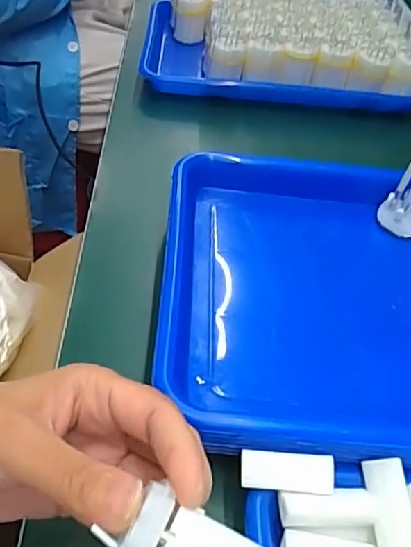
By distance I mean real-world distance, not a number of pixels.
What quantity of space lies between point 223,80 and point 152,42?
0.720ft

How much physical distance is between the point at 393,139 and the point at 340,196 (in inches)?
9.12

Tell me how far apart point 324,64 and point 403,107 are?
0.099 meters

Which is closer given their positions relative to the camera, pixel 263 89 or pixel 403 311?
pixel 403 311

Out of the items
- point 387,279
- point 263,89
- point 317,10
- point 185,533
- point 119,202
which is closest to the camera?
point 185,533

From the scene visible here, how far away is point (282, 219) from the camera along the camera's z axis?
458 mm

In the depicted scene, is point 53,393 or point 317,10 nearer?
point 53,393

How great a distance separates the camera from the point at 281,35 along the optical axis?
2.012 ft

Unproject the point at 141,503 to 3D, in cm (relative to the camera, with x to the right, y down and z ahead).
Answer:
(-2.2, 7.8, 18.4)

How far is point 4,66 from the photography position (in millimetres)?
950

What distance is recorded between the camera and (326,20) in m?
0.652

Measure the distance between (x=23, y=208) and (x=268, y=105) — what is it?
0.319 m

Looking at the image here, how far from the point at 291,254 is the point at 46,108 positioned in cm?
74.4

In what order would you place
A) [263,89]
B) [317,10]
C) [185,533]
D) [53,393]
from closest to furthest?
[185,533] < [53,393] < [263,89] < [317,10]

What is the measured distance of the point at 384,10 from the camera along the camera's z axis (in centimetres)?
70.0

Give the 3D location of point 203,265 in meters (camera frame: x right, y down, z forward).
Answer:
(-0.002, -0.006, 0.397)

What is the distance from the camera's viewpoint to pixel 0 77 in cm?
96.2

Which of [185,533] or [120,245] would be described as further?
[120,245]

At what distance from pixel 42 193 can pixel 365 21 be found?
0.742 meters

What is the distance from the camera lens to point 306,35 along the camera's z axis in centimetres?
61.5

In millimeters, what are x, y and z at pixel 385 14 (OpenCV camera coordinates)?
(221, -322, 691)

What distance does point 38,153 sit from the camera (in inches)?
42.04

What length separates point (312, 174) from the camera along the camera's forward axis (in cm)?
45.8
